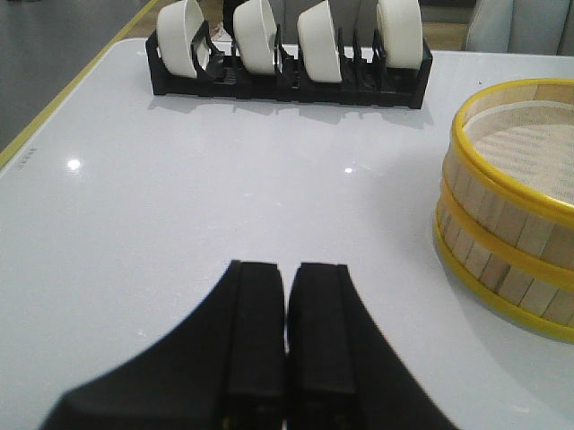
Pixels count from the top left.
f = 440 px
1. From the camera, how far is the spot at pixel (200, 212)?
The camera is 47.1 centimetres from the spot at pixel (200, 212).
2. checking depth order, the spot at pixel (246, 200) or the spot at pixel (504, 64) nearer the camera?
The spot at pixel (246, 200) is the nearer one.
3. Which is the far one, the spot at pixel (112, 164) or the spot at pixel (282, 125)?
The spot at pixel (282, 125) is farther.
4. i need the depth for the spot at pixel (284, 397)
I'd say 7.4 centimetres.
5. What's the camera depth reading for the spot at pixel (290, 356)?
I'd say 9.1 centimetres.
